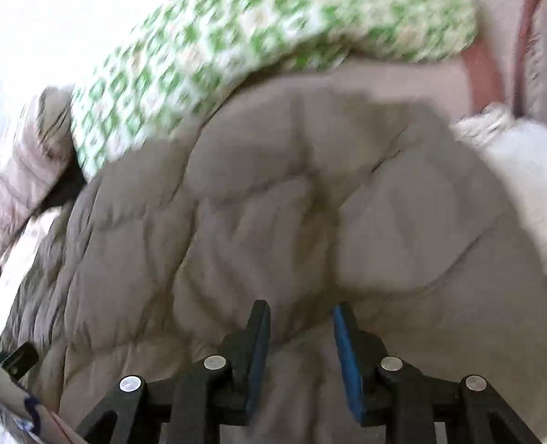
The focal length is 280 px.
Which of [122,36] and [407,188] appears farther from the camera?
[122,36]

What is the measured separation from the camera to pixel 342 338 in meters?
0.09

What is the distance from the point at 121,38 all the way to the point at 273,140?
442 mm

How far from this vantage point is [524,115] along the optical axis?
13.77 inches

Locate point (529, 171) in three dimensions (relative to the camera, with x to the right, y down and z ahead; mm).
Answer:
(323, -72, 248)

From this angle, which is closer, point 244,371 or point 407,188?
point 244,371

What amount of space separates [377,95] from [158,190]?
1.138 ft

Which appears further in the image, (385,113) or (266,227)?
(385,113)

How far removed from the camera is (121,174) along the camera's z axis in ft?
0.72

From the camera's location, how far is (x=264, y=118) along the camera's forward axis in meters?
0.20

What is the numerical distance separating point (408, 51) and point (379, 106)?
0.671ft

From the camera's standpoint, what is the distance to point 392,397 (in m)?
0.06

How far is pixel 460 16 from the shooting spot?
28.6 cm

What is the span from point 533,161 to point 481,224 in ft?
0.90

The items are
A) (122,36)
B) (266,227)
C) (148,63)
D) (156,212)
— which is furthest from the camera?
(122,36)

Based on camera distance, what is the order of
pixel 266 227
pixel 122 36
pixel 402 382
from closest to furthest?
pixel 402 382
pixel 266 227
pixel 122 36

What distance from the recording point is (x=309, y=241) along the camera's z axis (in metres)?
0.15

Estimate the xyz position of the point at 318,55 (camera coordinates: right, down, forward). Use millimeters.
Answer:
(57, -233, 342)

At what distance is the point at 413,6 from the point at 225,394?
0.45m

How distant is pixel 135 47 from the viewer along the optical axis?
35.1 centimetres

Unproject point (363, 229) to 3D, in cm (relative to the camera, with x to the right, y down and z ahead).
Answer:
(5.0, 0.4, 15.3)

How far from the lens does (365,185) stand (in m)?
0.17

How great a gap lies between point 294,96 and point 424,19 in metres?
0.27
